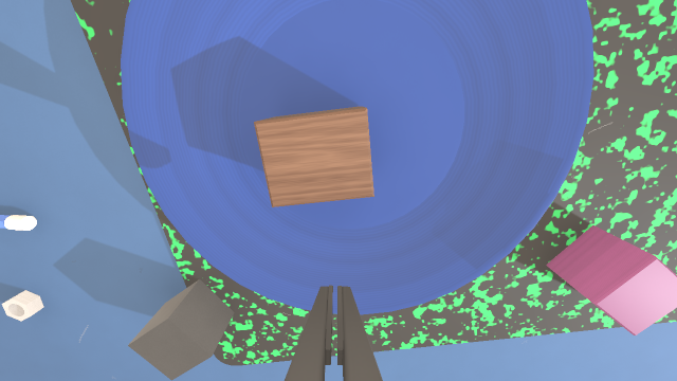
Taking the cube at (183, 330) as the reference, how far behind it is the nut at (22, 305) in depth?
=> 3.0 centimetres
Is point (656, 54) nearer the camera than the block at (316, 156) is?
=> nope
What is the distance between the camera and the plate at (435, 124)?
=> 13.4 centimetres
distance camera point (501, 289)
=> 17.0 centimetres
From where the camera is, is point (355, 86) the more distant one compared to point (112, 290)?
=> nope
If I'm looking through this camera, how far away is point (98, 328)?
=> 18.9 centimetres
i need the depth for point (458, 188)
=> 14.1 centimetres
